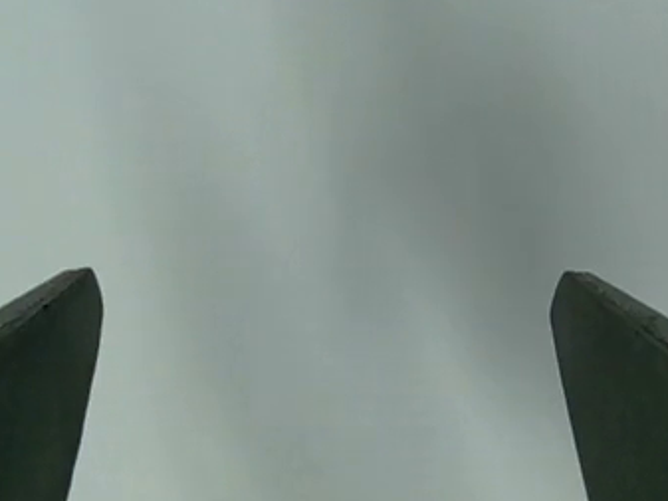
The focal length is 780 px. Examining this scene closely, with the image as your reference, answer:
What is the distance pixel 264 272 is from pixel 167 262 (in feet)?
0.126

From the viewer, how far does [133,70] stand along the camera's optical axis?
0.293m

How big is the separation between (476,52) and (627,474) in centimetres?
17.1

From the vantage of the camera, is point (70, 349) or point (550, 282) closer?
point (70, 349)

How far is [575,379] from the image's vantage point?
5.26 inches

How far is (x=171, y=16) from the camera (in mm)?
290

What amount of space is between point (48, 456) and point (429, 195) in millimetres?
161

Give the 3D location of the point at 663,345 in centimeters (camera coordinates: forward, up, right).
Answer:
(10.1, -1.2, 4.3)

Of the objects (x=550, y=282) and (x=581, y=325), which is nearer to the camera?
(x=581, y=325)

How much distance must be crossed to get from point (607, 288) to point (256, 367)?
0.158 metres

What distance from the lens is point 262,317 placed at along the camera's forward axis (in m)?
0.267

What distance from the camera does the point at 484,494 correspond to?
23.6cm

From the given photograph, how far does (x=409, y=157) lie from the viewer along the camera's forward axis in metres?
0.256

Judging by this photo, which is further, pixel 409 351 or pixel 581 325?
pixel 409 351

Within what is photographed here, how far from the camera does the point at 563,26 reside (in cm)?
24.6

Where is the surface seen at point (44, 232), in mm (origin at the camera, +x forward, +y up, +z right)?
(299, 7, -112)

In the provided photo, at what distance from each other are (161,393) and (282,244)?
0.229 feet

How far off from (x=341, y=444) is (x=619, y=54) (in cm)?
15.0

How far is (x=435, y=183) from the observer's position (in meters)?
0.253

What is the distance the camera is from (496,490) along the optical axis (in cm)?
23.5

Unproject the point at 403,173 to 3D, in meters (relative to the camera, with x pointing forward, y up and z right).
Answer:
(0.256, 0.025, 0.022)
